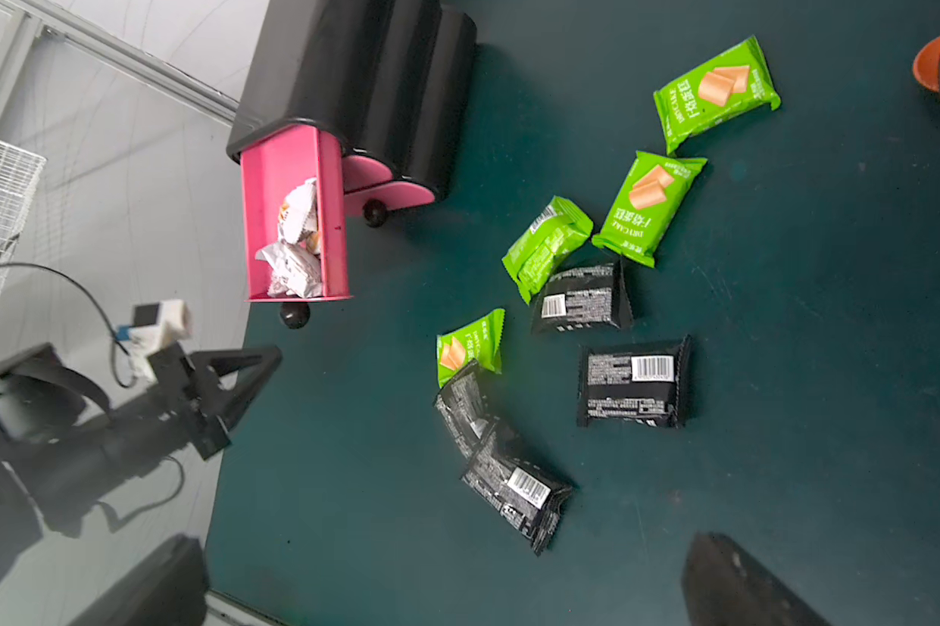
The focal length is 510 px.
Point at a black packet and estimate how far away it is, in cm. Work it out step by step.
Position in the image: (634, 376)
Edges: (579, 381), (688, 381)
Size in the image = 688 − 579 = 109 px
True size ≈ 7.2 cm
Depth = focal length × true size ÷ size in the image = 510 × 7.2 ÷ 109 = 33.7 cm
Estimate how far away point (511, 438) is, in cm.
40.4
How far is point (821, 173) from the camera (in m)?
0.306
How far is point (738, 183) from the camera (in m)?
0.339
